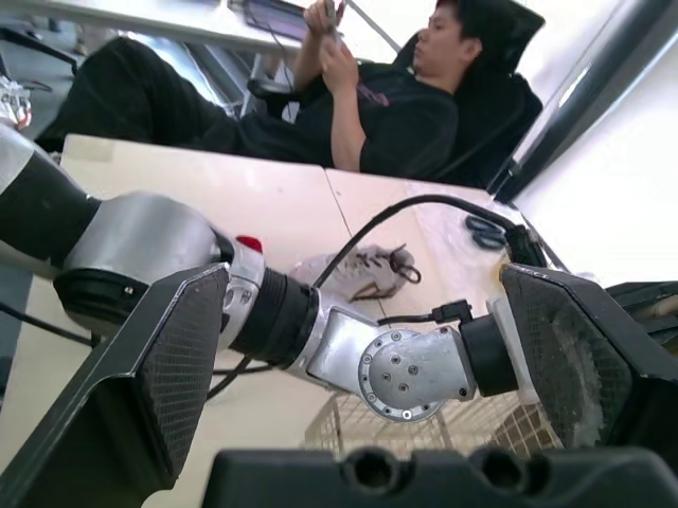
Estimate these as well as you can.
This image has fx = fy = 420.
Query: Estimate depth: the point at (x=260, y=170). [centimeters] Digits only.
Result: 66.2
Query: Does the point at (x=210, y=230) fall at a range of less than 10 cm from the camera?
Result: nope
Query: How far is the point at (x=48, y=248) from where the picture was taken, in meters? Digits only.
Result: 0.212
